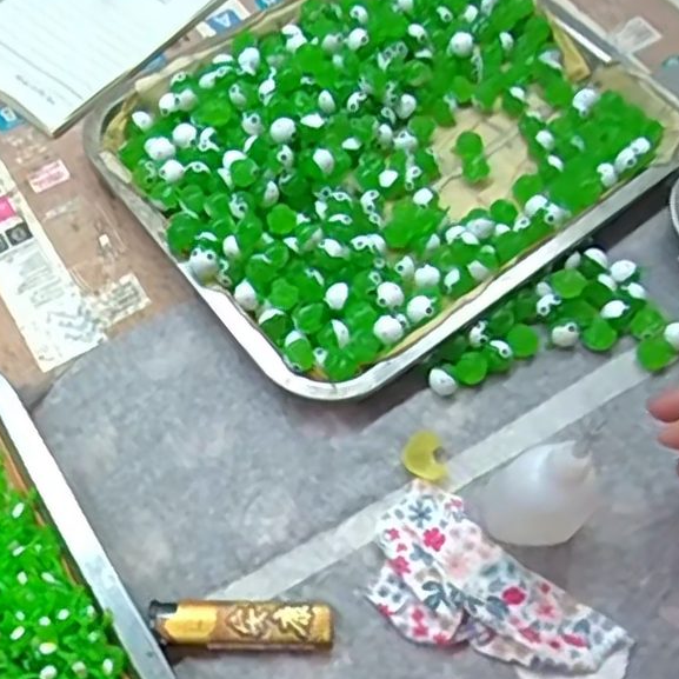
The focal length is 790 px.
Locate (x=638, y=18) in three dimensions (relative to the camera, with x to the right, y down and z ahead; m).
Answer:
(0.192, -0.207, 0.526)

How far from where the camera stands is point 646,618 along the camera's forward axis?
0.36m

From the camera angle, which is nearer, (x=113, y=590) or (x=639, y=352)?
(x=113, y=590)

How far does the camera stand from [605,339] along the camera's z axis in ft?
1.38

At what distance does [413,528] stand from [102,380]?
17.3cm

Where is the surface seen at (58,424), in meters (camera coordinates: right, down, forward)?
(-0.142, 0.043, 0.392)

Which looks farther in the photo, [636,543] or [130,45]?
[130,45]

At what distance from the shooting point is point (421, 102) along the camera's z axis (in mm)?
484

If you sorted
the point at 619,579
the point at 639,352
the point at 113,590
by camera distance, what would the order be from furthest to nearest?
the point at 639,352
the point at 619,579
the point at 113,590

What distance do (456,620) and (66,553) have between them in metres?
0.17

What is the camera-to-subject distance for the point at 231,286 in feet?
1.34

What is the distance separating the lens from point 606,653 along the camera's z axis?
355mm

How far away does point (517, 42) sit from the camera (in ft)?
1.64

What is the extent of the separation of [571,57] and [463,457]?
26.2cm

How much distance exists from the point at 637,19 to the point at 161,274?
34.8cm

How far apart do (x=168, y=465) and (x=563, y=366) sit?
209mm

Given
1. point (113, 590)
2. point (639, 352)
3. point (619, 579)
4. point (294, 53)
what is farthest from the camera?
point (294, 53)

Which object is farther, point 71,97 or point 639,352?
point 71,97

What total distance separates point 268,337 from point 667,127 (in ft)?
0.86

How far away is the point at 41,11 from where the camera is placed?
1.644 feet

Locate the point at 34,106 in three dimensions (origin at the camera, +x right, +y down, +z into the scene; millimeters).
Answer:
(-185, -141, 469)

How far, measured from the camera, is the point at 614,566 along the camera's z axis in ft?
1.24

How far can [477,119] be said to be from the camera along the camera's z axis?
49.1 centimetres
